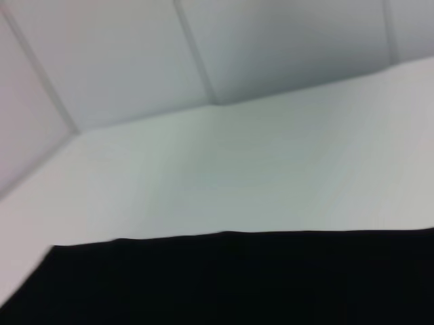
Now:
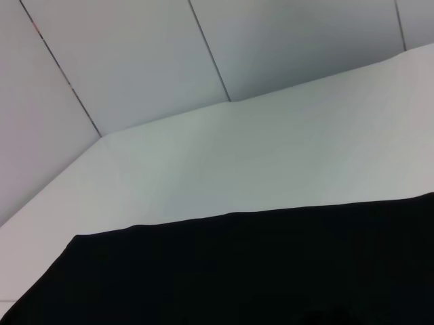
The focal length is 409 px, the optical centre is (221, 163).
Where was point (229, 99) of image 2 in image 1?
[216, 102]
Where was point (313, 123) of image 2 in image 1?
[308, 136]
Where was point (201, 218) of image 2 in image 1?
[193, 235]
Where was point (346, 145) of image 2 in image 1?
[344, 163]
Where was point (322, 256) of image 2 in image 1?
[329, 289]
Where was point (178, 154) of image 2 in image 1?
[163, 159]
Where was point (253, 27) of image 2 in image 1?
[247, 30]
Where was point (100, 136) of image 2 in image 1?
[75, 133]
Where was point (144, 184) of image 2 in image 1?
[127, 191]
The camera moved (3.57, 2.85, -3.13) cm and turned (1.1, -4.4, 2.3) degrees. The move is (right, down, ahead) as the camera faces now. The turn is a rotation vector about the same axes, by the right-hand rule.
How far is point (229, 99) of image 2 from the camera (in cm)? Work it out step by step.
In image 1: (216, 102)
Lens distortion: small
Without the rotation = (216, 102) rotated by (-1.1, 4.4, -2.3) degrees = (245, 110)
Shift in x = 245 − 229 = 16 px
Pixels from centre = 245 − 221 = 24 px
Depth = (focal length × move right − pixels from centre × move ahead) ÷ shift = (409 × 3.57 − 24 × (-3.13)) ÷ 16 = (1460.13 − (-75.12)) ÷ 16 = 1535.25 ÷ 16 = 96.0 cm
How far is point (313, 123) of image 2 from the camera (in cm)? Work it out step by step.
In image 1: (308, 136)
Lens distortion: small
Without the rotation = (308, 136) rotated by (-1.1, 4.4, -2.3) degrees = (340, 139)
Shift in x = 340 − 313 = 27 px
Pixels from centre = 340 − 221 = 119 px
Depth = (focal length × move right − pixels from centre × move ahead) ÷ shift = (409 × 3.57 − 119 × (-3.13)) ÷ 27 = (1460.13 − (-372.47)) ÷ 27 = 1832.6 ÷ 27 = 67.9 cm
